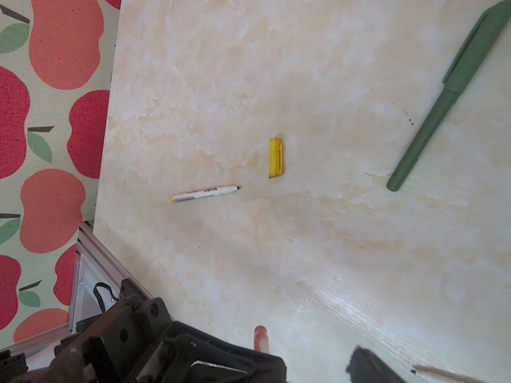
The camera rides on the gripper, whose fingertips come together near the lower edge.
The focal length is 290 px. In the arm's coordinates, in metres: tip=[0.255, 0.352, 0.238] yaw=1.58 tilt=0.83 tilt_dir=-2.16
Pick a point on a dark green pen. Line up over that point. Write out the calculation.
Dark green pen: at (492, 21)
Going straight down, the gripper lands at: (385, 259)
Gap right in the image ≈ 0.066 m
Gap up in the image ≈ 0.168 m
Image right, in the arm's axes = (cos(yaw), sin(yaw)) = (cos(1.58), sin(1.58)) = (-0.009, 1.000)
Image up, in the arm's axes = (-sin(yaw), cos(yaw)) = (-1.000, -0.009)
Move = gap right × image right + gap up × image up = 0.066 × (-0.009, 1.000) + 0.168 × (-1.000, -0.009) = (-0.169, 0.064) m
Target = tip + move = (0.255, 0.352) + (-0.169, 0.064) = (0.086, 0.416) m
Distance to move = √((-0.169)² + 0.064²) = 0.181 m
Lined up before moving (within 0.02 m)? 0.181 ≥ 0.02, so no
